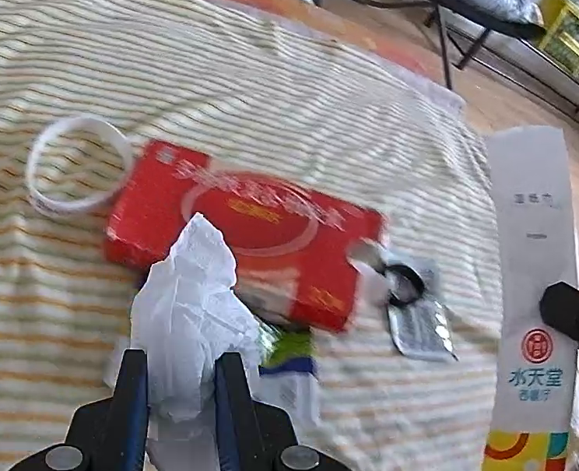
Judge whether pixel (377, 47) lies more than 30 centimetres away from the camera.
Yes.
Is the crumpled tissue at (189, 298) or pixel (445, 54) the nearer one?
The crumpled tissue at (189, 298).
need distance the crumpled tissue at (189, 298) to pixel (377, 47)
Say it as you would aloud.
Sixty-two centimetres.
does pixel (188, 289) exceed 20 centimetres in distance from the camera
No.
